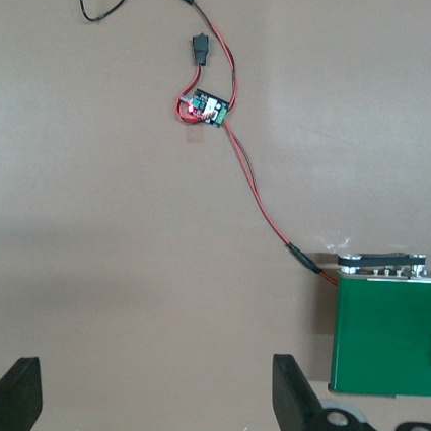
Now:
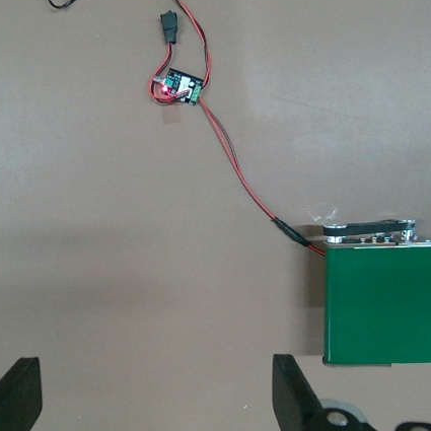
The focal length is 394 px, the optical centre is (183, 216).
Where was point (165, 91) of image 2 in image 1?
[191, 111]
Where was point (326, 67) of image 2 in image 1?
[348, 100]
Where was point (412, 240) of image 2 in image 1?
[422, 275]
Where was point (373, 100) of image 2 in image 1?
[392, 136]
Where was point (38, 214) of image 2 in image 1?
[52, 222]
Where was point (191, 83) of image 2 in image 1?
[217, 105]
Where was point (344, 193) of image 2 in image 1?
[357, 223]
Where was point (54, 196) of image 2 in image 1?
[70, 205]
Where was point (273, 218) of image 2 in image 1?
[287, 243]
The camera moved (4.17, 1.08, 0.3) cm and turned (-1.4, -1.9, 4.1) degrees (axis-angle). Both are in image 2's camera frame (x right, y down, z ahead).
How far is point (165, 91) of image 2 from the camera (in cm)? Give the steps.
In image 1: (191, 111)
Lens distortion: small
Corrected for the turn = (191, 111) rotated by (1.4, 1.9, -4.1) degrees = (196, 100)
Parallax in x = 196 − 165 = 31 px
Pixels from centre = 196 − 183 = 13 px
Depth = (focal length × move right − pixels from centre × move ahead) ÷ parallax = (394 × 4.17 − 13 × 0.3) ÷ 31 = (1642.98 − 3.9) ÷ 31 = 1639.08 ÷ 31 = 52.9 cm
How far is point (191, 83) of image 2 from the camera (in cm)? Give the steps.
In image 1: (217, 105)
Lens distortion: small
Corrected for the turn = (217, 105) rotated by (1.4, 1.9, -4.1) degrees = (222, 92)
Parallax in x = 222 − 191 = 31 px
Pixels from centre = 222 − 183 = 39 px
Depth = (focal length × move right − pixels from centre × move ahead) ÷ parallax = (394 × 4.17 − 39 × 0.3) ÷ 31 = (1642.98 − 11.7) ÷ 31 = 1631.28 ÷ 31 = 52.6 cm
